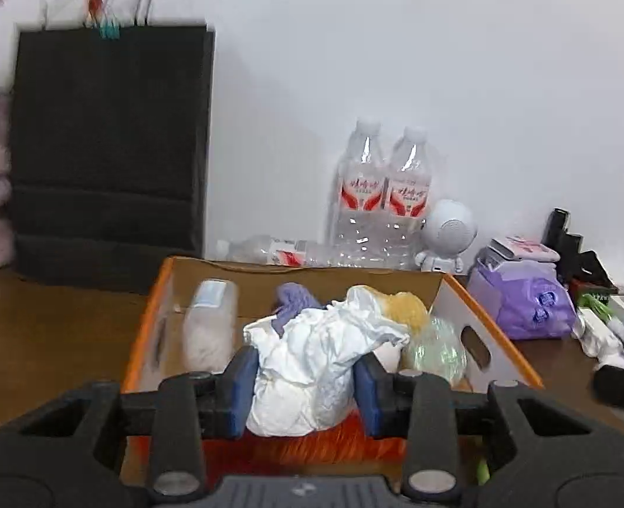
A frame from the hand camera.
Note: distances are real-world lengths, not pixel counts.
- est. distance the spot at pixel <47, 463> to the spot at pixel <573, 153>: 0.787 meters
- more distant: the spot at pixel <426, 339> or the spot at pixel <416, 210>: The spot at pixel <416, 210>
- the spot at pixel <372, 383> range from camera: 0.109 meters
- depth to the spot at pixel <374, 118>: 0.583 meters
- the spot at pixel <47, 463> observed depth: 0.057 meters
